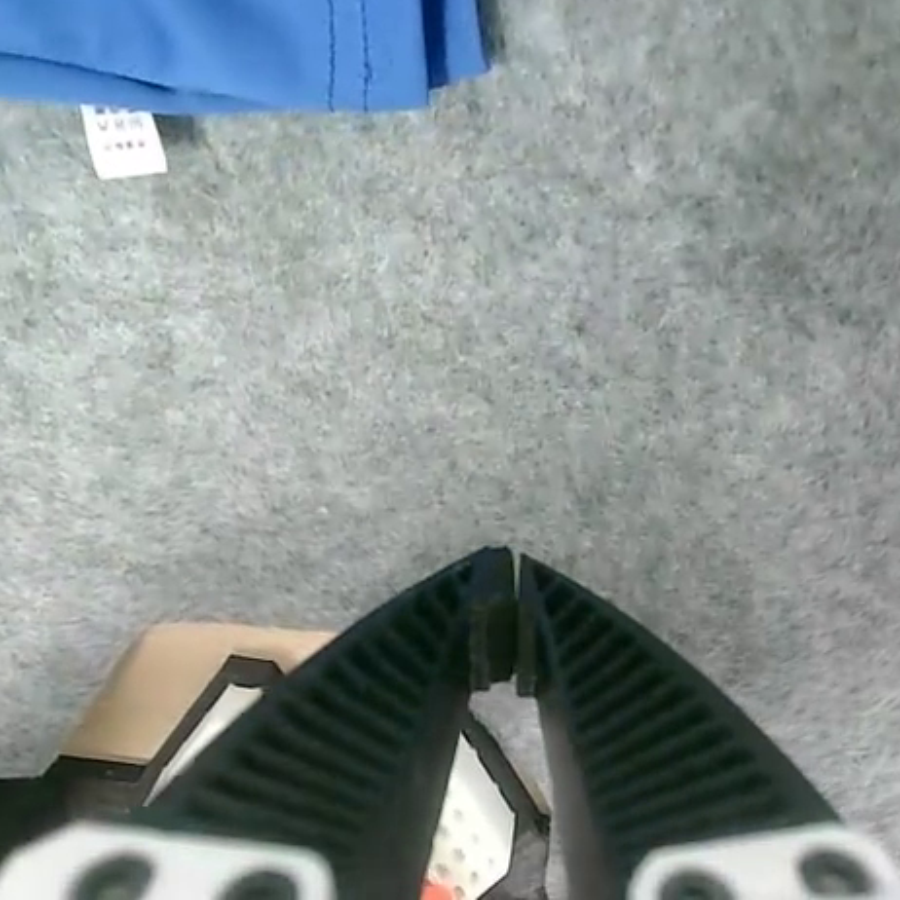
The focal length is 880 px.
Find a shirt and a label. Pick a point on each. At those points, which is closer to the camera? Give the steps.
Shirt: at (225, 24), depth ~ 16.1 cm
Label: at (117, 139), depth ~ 18.3 cm
Depths: 16.1 < 18.3
Closer to the camera: shirt
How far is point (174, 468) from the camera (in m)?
0.221
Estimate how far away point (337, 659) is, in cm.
10.4
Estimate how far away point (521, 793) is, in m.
0.266
